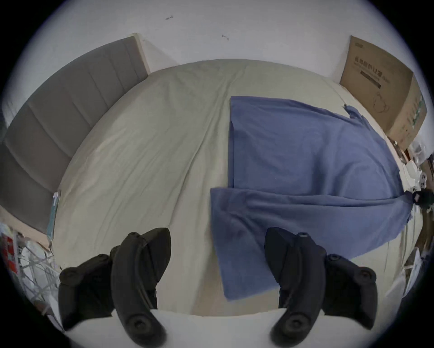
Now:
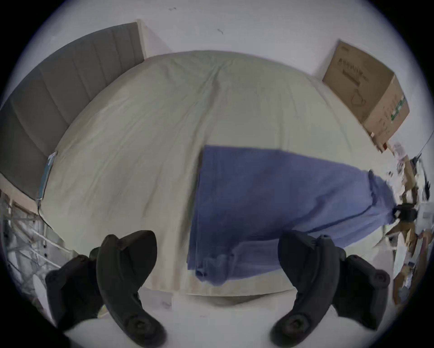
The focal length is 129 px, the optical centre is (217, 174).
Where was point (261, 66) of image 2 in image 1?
[276, 75]
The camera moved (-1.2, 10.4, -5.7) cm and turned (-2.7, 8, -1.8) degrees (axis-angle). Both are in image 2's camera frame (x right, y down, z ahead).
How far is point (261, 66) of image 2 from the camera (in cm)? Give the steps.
Match in image 1: (276, 75)
Lens distortion: too large to triangulate
Estimated depth ~ 47.2 cm
